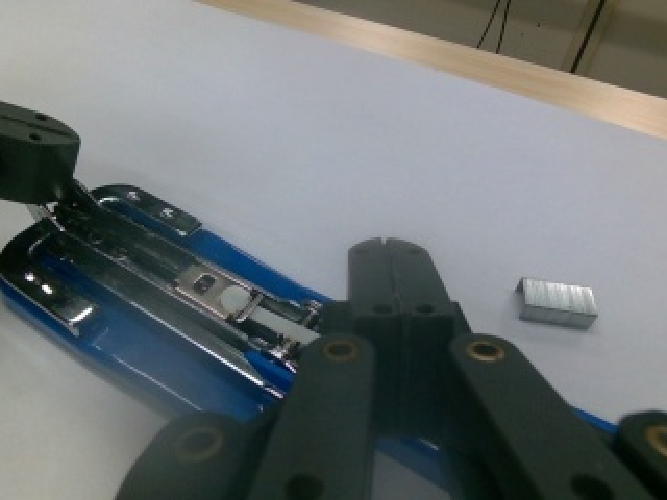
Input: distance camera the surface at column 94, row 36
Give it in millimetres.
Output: Somewhere near 293 millimetres.
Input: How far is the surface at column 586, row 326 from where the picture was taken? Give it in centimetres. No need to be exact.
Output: It's roughly 15 centimetres from the lens.
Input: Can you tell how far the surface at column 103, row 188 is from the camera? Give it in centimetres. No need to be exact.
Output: Approximately 16 centimetres.
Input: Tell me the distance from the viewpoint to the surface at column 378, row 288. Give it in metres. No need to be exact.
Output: Looks like 0.08 metres.
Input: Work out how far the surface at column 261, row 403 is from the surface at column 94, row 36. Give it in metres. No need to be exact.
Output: Around 0.29 metres.
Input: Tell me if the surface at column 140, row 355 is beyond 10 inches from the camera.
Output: no
